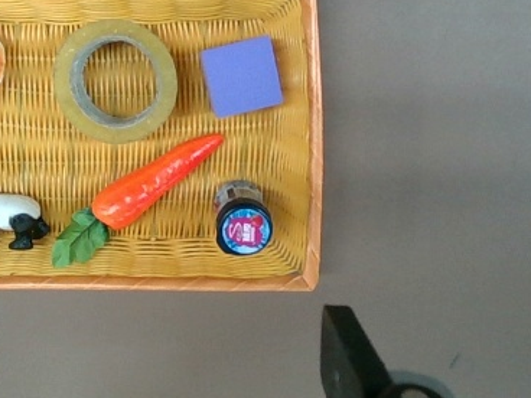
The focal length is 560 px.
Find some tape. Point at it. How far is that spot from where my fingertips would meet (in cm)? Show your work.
Where the fingertips would meet: pixel (157, 338), depth ≈ 16.4 cm
Tape: pixel (111, 129), depth ≈ 50.6 cm
Ahead = object depth - fingertip depth = 50.6 - 16.4 = 34.2 cm
Right of the fingertips ≈ -6.2 cm
Down from the fingertips ≈ -6.1 cm
Straight-line distance = √(ahead² + right² + down²) = √(34.2² + (-6.2)² + (-6.1)²) = 35.3 cm
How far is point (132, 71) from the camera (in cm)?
54.8
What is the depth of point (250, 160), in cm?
55.4
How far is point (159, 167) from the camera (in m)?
0.529
